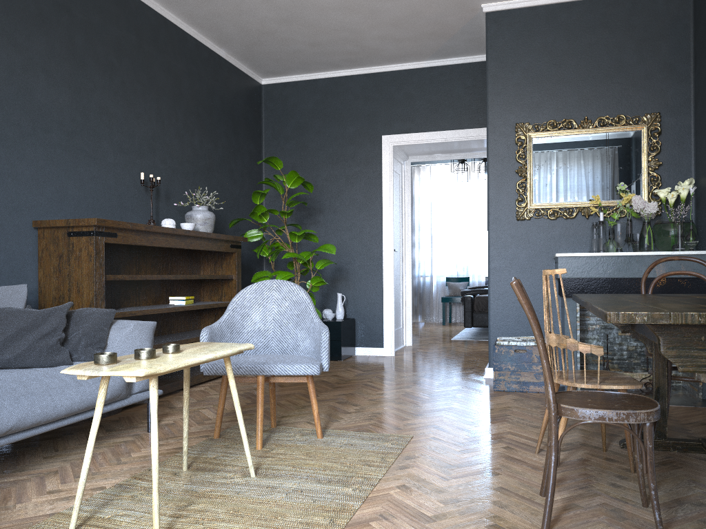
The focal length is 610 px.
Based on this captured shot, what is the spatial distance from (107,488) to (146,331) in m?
0.99

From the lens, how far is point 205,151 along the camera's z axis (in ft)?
18.2

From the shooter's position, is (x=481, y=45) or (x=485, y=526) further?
(x=481, y=45)

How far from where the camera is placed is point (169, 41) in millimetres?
5026

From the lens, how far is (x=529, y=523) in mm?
2029

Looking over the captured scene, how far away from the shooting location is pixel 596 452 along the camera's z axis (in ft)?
9.26

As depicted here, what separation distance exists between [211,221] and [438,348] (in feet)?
10.3

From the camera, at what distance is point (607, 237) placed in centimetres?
467

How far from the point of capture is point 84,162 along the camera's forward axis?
4.07 meters

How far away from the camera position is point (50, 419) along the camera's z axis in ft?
8.22

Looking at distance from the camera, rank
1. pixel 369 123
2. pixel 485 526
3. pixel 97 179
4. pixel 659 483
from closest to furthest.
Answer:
1. pixel 485 526
2. pixel 659 483
3. pixel 97 179
4. pixel 369 123

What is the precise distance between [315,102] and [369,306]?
227 centimetres

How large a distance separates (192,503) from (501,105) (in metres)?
3.88

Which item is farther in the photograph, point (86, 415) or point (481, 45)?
point (481, 45)

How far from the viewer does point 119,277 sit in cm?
380

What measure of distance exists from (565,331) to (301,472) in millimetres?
2410

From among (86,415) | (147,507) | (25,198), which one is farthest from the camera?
(25,198)

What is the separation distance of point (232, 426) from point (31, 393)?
3.80 ft

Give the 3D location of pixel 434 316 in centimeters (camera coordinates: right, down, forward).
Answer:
(144, 74, 1076)

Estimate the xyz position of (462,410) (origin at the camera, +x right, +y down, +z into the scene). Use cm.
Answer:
(67, 83, 372)

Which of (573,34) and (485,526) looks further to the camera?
(573,34)

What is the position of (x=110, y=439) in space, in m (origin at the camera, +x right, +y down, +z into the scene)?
(-1.24, 0.85, 3.13)

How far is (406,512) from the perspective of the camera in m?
2.13
